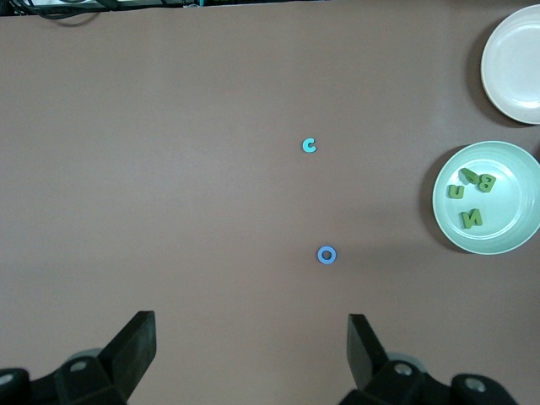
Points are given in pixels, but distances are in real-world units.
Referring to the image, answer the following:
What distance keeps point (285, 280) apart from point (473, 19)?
57.6cm

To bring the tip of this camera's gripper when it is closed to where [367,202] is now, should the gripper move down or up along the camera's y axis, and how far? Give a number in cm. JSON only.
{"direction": "up", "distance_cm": 6.8}

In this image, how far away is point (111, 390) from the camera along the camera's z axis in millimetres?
87

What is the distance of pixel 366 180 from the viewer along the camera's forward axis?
59.6 centimetres

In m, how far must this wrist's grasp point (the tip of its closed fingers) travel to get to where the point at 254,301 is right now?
0.465

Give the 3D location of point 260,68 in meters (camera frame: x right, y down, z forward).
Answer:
(-0.022, -0.249, 0.591)

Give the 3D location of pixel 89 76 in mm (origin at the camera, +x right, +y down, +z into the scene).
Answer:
(-339, -241, 602)

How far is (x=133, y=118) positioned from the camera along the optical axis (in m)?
0.603

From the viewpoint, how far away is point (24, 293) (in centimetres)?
62.8

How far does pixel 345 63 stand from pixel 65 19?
20.52 inches

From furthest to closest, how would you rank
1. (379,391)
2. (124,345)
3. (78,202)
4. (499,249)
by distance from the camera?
(78,202), (499,249), (124,345), (379,391)

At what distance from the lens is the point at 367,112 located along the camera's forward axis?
58.9 centimetres

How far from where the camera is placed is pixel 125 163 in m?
0.608

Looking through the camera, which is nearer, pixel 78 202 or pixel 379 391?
pixel 379 391

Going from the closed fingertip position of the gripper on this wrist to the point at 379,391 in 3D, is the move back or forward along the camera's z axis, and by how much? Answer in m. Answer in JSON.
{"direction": "back", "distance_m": 0.073}

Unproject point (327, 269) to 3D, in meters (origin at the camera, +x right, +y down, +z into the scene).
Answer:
(0.102, 0.117, 0.606)

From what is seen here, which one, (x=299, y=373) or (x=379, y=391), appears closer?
(x=379, y=391)

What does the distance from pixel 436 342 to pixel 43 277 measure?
0.758 meters

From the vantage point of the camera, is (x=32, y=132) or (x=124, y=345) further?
(x=32, y=132)

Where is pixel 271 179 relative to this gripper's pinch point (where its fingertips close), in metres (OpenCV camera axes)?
(0.008, -0.112, 0.437)

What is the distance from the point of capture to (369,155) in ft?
1.947

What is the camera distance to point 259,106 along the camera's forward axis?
0.595 meters

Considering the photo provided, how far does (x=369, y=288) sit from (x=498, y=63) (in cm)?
46.1

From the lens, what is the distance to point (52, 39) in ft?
1.971

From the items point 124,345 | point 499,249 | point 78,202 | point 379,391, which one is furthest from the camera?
point 78,202

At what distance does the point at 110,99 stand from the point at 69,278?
34.9 cm

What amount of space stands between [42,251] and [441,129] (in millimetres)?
781
